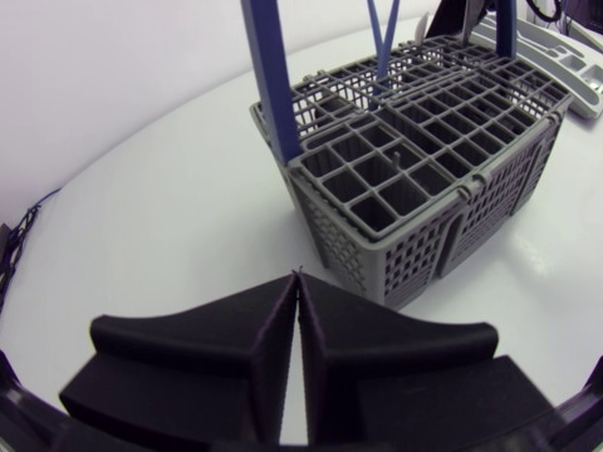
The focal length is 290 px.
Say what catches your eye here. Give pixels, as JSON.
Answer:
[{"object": "basket", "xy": [415, 177]}]

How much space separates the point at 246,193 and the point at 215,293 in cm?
12.0

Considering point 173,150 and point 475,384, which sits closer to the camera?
point 475,384

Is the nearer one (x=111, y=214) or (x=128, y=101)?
(x=111, y=214)

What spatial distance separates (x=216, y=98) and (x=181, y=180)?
0.227m

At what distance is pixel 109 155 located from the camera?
49.5cm

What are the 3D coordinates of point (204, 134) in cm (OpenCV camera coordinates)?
(-15.7, -14.5, 42.2)

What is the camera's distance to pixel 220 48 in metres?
0.494

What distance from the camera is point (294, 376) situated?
19.0cm

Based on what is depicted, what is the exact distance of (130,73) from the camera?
43.7 centimetres

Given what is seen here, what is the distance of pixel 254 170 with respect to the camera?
33.8 centimetres

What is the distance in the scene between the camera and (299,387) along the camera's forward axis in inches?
7.27

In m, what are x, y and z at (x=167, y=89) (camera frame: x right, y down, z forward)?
(-0.285, -0.283, 0.503)

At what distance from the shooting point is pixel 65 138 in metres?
0.444

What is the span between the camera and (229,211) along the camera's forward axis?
12.05 inches

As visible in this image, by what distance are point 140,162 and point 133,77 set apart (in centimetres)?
20.0

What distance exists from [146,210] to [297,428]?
322 millimetres

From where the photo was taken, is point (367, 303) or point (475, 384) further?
point (367, 303)
